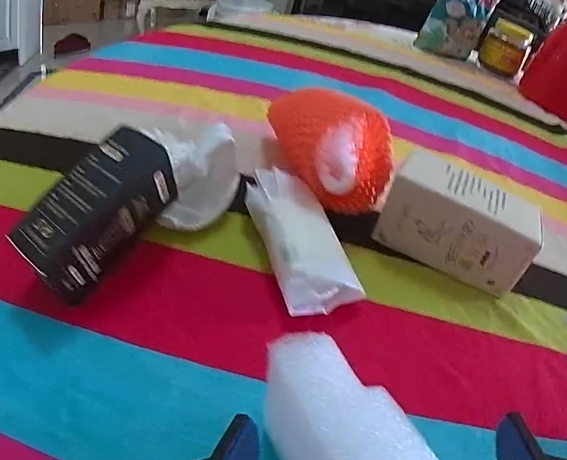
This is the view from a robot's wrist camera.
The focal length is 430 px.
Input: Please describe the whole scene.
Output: A black box, a light-colored box, a white packet and a textured orange item lie on a brightly striped cloth, along with a crumpled white item. A white foamy-looking piece is in the foreground near the dark tips of a gripper. Farther back there are a jar, a bag and part of a red object.
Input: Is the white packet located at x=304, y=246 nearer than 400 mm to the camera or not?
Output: Yes.
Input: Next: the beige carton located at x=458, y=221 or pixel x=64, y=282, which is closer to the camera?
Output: pixel x=64, y=282
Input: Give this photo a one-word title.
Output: Stripes
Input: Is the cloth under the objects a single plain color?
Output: No, the cloth has stripes in many colors.
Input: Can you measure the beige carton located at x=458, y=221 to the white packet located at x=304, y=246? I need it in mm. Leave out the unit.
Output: 94
